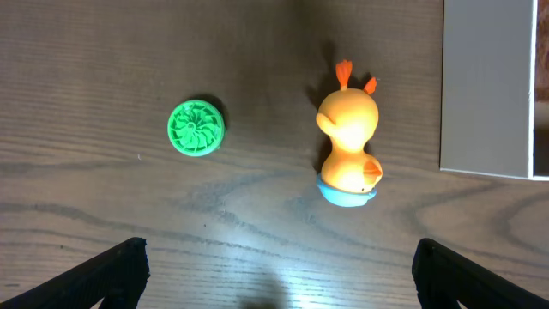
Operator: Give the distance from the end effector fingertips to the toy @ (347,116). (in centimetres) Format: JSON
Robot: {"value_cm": 16.5}
